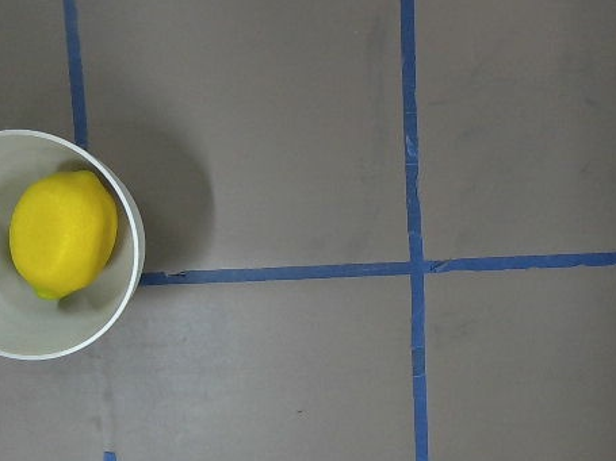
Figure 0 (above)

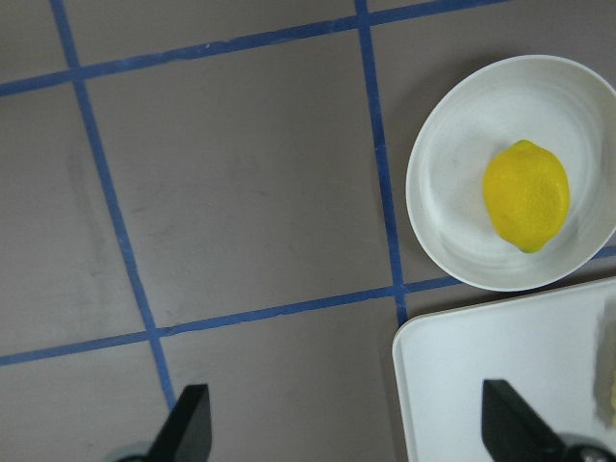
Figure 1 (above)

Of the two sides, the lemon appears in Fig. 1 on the right.
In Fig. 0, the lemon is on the left.
